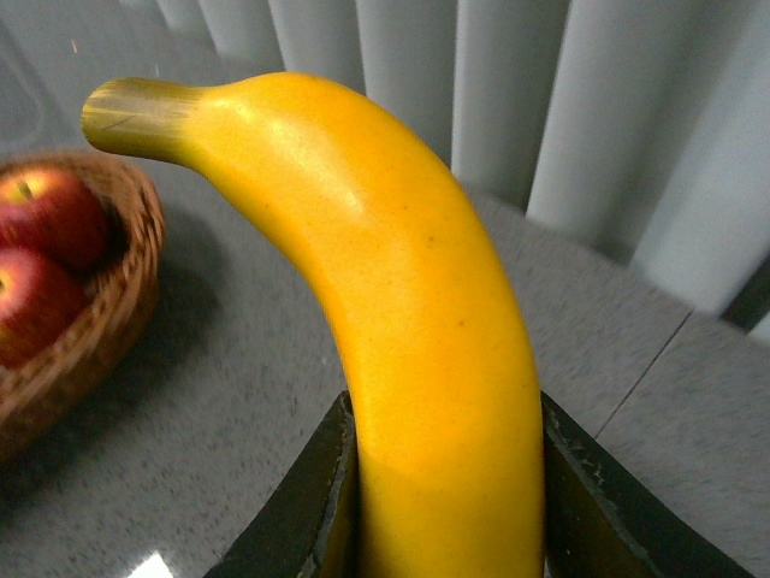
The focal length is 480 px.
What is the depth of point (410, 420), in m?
0.074
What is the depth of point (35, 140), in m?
0.481
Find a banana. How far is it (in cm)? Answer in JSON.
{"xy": [335, 181], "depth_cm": 8.3}
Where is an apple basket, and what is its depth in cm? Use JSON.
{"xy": [54, 379], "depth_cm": 25.8}
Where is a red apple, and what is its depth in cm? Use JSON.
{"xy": [52, 216], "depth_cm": 31.5}
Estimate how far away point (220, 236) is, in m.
0.371
